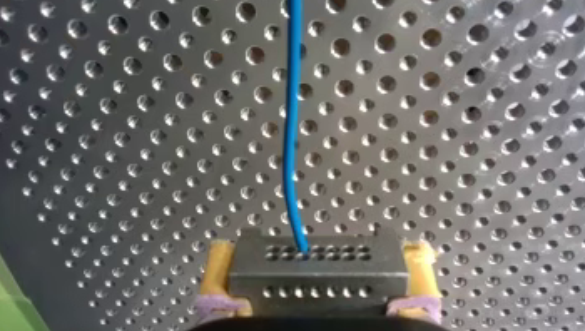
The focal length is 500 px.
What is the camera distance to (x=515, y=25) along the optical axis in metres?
0.218

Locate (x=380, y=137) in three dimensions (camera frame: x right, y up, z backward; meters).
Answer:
(0.045, 0.014, -0.256)

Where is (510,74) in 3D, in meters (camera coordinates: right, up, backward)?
(0.101, 0.042, -0.231)

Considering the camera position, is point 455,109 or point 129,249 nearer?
point 455,109

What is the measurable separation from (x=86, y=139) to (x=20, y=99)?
0.118ft

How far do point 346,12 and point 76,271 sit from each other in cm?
24.6

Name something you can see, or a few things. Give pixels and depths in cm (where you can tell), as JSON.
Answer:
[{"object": "blue cable", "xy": [293, 124]}, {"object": "grey perforated connector block", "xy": [316, 249], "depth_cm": 11.6}]

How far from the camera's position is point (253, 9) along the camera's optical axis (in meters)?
0.228

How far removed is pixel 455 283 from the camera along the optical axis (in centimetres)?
31.3

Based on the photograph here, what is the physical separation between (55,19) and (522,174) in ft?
0.786

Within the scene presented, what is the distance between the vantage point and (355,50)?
0.759 ft

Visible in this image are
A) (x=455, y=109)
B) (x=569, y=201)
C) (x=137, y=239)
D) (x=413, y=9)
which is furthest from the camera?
(x=137, y=239)

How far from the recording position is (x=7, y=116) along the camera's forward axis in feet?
0.904

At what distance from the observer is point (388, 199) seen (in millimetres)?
278

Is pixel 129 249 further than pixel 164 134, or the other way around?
pixel 129 249

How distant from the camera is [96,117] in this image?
26.7cm

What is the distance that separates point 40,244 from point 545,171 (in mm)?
305

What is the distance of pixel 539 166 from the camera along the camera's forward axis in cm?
25.5
